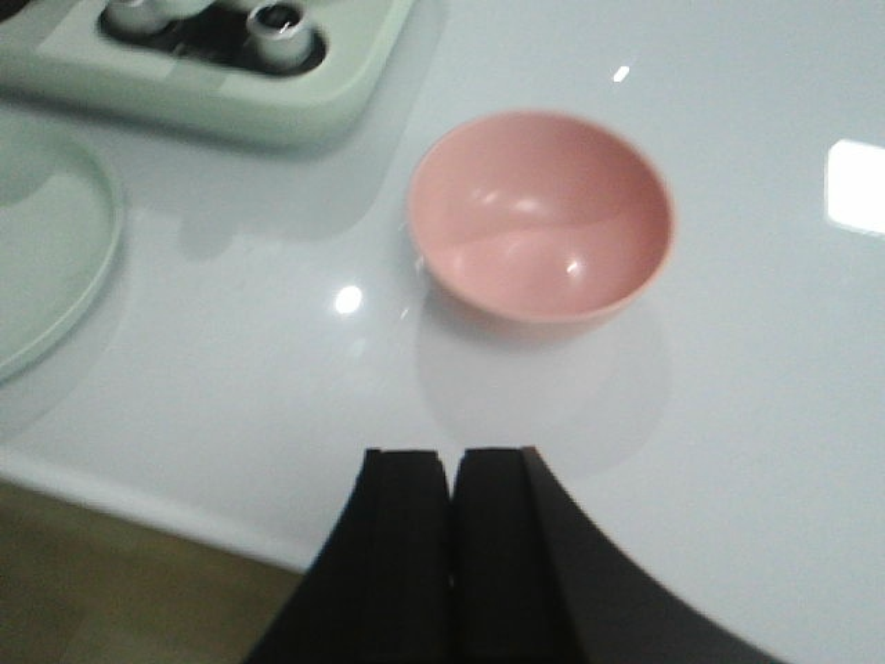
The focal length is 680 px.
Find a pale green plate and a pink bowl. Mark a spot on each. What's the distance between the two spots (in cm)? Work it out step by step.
Pale green plate: at (60, 194), depth ≈ 39.6 cm
Pink bowl: at (542, 217), depth ≈ 38.5 cm
Gap in the image plane ≈ 27.7 cm
Depth gap = 39.6 - 38.5 = 1.1 cm
Total distance = √(gap in the image plane² + depth gap²) = √(27.7² + 1.1²) = 27.7 cm
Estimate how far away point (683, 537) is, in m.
0.314
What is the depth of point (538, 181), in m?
0.385
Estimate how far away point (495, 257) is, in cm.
37.6
